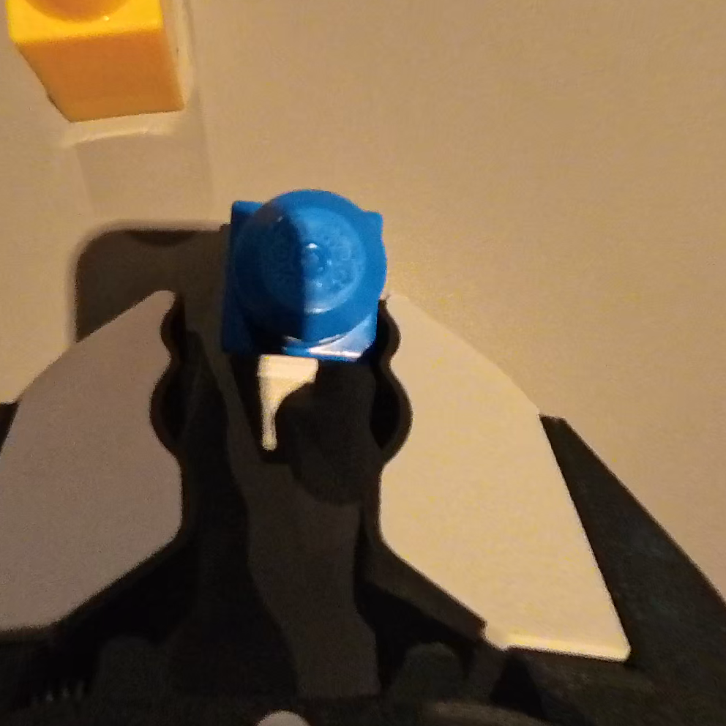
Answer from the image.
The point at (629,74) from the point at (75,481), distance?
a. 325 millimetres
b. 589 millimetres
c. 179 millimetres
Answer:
c. 179 millimetres
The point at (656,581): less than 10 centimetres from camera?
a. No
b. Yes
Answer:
b. Yes
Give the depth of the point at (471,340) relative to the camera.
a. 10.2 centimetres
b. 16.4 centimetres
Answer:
b. 16.4 centimetres
